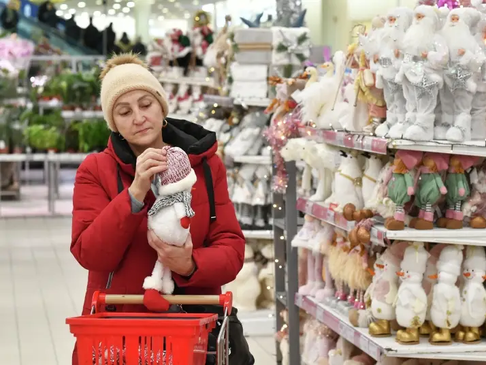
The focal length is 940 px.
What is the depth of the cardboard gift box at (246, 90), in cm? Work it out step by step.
Opposite edges: (230, 89), (267, 89)
True span ≈ 25.0 cm
Span in pixels = 267 − 230 = 37 px
Distance from the camera = focal length × true span ÷ span in pixels = 940 × 25.0 ÷ 37 = 635.1 cm
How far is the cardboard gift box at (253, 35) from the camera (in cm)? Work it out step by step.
Opposite edges: (233, 36), (272, 35)
True span ≈ 26.2 cm
Span in pixels = √((272 − 233)² + (36 − 35)²) = 39 px
Distance from the camera = focal length × true span ÷ span in pixels = 940 × 26.2 ÷ 39 = 631.5 cm
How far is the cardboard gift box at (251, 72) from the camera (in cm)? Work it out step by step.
Opposite edges: (230, 71), (267, 73)
True span ≈ 25.2 cm
Span in pixels = √((267 − 230)² + (73 − 71)²) = 37 px
Distance from the camera = focal length × true span ÷ span in pixels = 940 × 25.2 ÷ 37 = 640.2 cm
